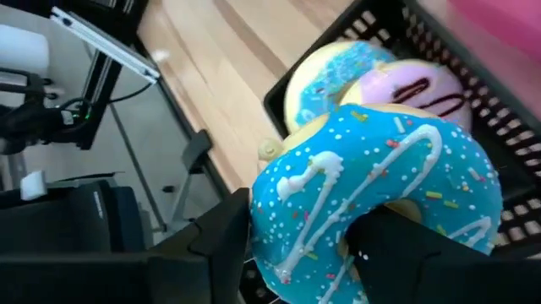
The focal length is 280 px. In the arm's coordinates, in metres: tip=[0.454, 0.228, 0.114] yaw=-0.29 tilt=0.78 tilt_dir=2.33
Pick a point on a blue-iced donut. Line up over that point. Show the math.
Blue-iced donut: at (374, 157)
Going straight down, the gripper lands at: (298, 201)
Offset right in the picture ≈ 0.035 m
Offset up in the picture ≈ 0.018 m
Picture right, in the arm's axes = (cos(yaw), sin(yaw)) = (cos(-0.29), sin(-0.29)) = (0.958, -0.286)
Picture up, in the arm's axes = (-sin(yaw), cos(yaw)) = (0.286, 0.958)
Move = offset right × picture right + offset up × picture up = 0.035 × (0.958, -0.286) + 0.018 × (0.286, 0.958) = (0.039, 0.007) m
Goal = tip + move = (0.454, 0.228) + (0.039, 0.007) = (0.493, 0.235) m
Distance to move = √(0.039² + 0.007²) = 0.040 m
Lined up before moving (within 0.02 m)? 0.040 ≥ 0.02, so no
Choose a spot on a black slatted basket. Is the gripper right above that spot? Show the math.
Black slatted basket: at (393, 24)
Going straight down, the gripper lands at: (298, 201)
Offset right in the picture ≈ 0.008 m
Offset up in the picture ≈ 0.102 m
Picture right, in the arm's axes = (cos(yaw), sin(yaw)) = (cos(-0.29), sin(-0.29)) = (0.958, -0.286)
Picture up, in the arm's axes = (-sin(yaw), cos(yaw)) = (0.286, 0.958)
Move = offset right × picture right + offset up × picture up = 0.008 × (0.958, -0.286) + 0.102 × (0.286, 0.958) = (0.037, 0.095) m
Goal = tip + move = (0.454, 0.228) + (0.037, 0.095) = (0.491, 0.323) m
Distance to move = √(0.037² + 0.095²) = 0.102 m
Lined up (within 0.02 m)? 0.102 ≥ 0.02, so no
